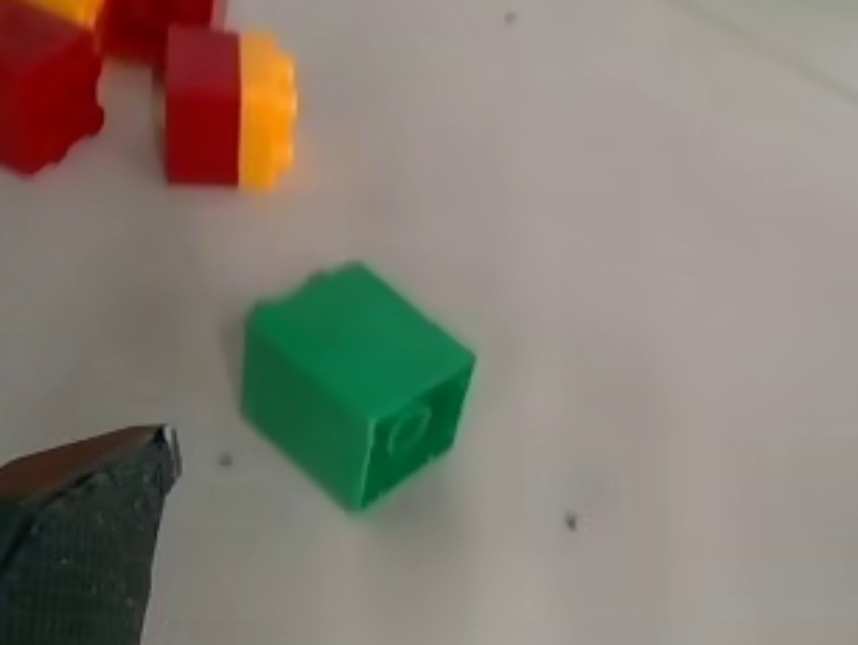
> The block @ (354, 382) width?
Around 5.0 cm across.
> Can you tell how far the block @ (354, 382) is from the camera?
22.4 cm.
